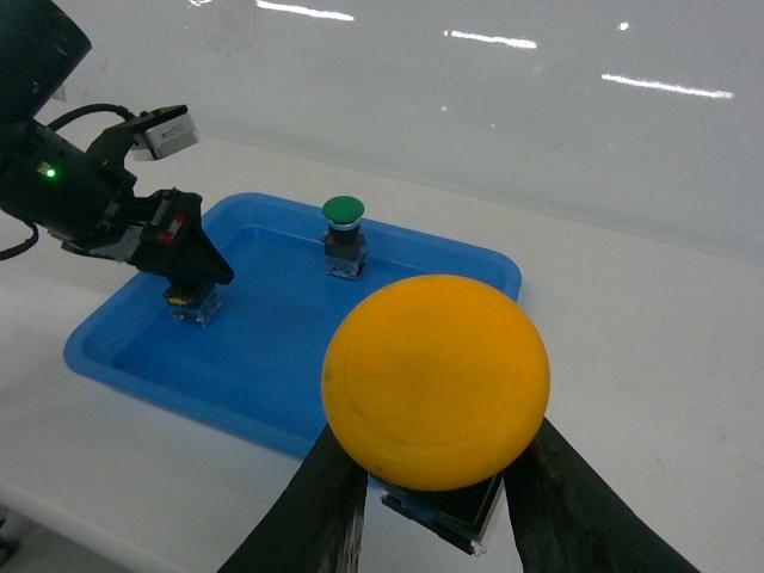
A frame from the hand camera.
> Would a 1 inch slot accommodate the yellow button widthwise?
No
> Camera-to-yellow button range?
About 3 inches.
